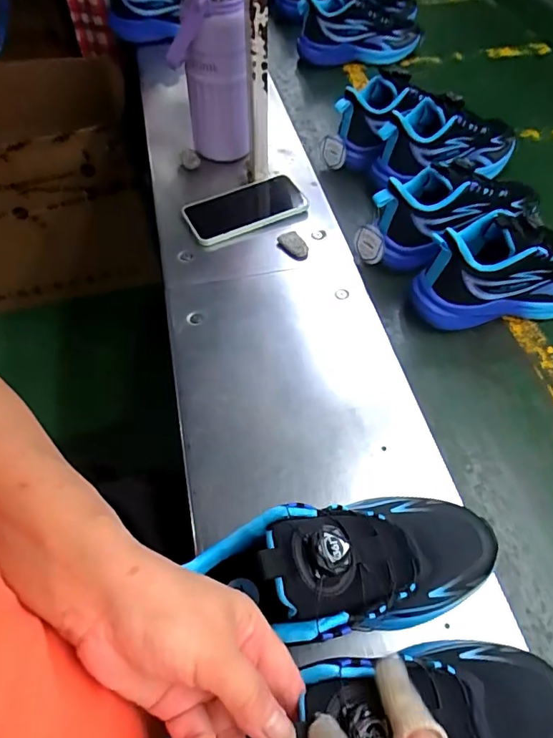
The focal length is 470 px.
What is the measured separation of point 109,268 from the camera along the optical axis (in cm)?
147.3

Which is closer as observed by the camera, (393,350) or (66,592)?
(66,592)

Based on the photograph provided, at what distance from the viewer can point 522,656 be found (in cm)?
31.5

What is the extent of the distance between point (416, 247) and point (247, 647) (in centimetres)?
49.0

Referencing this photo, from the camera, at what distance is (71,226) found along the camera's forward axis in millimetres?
1343

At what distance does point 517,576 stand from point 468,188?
410 millimetres

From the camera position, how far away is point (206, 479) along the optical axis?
0.432m

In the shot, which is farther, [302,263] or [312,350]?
[302,263]

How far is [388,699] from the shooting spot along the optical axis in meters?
0.226

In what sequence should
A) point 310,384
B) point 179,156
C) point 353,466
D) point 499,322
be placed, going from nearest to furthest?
point 353,466 → point 310,384 → point 499,322 → point 179,156

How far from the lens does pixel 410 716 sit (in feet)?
0.706

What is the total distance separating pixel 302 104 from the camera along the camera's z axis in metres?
0.849

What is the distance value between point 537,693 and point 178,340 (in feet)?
1.408

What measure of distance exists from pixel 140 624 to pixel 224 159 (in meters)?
0.685

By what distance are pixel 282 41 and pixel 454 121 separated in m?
0.580

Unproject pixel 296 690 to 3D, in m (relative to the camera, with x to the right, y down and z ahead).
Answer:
(0.010, 0.167, 0.245)

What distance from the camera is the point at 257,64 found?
0.546 metres

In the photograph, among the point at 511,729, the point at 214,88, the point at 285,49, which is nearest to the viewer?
the point at 511,729

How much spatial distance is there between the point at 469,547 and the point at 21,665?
0.291m

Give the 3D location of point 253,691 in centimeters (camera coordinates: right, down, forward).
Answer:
(-1.0, 14.8, 21.5)

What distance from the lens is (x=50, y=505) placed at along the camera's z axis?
227mm

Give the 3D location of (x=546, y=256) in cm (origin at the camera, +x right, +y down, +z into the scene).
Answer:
(28.2, -11.7, 48.9)
